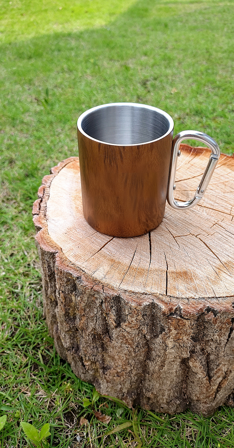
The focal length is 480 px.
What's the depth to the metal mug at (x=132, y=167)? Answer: Seen from the camera, the metal mug at (x=132, y=167) lies at a depth of 353 millimetres.
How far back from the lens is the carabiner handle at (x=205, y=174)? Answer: The camera depth at the carabiner handle at (x=205, y=174) is 383 millimetres.
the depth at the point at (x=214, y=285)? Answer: The distance from the camera to the point at (x=214, y=285) comes out to 357 millimetres.
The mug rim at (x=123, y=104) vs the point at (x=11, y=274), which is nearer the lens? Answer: Out of the mug rim at (x=123, y=104) and the point at (x=11, y=274), closest to the camera is the mug rim at (x=123, y=104).
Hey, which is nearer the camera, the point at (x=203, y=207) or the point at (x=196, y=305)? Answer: In the depth comparison of the point at (x=203, y=207) and the point at (x=196, y=305), the closer one is the point at (x=196, y=305).
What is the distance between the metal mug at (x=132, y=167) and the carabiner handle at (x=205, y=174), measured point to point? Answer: A straight line from the metal mug at (x=132, y=167) to the carabiner handle at (x=205, y=174) would be 67 millimetres long.
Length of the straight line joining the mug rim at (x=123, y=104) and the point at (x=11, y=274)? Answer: The 3D distance between the mug rim at (x=123, y=104) and the point at (x=11, y=274) comes to 253 millimetres.
